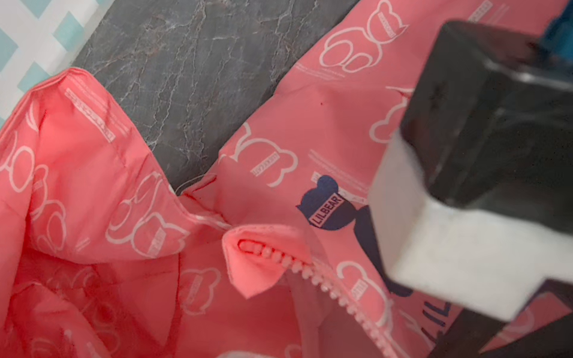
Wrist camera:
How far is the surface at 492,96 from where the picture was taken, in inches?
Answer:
About 3.0 in
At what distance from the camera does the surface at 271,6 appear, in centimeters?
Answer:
About 33.1 cm
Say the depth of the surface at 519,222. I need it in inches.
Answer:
About 3.4 in
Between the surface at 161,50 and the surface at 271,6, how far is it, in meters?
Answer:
About 0.098 m
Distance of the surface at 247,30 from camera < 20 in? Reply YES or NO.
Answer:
YES
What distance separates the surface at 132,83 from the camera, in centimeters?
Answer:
About 32.1 cm
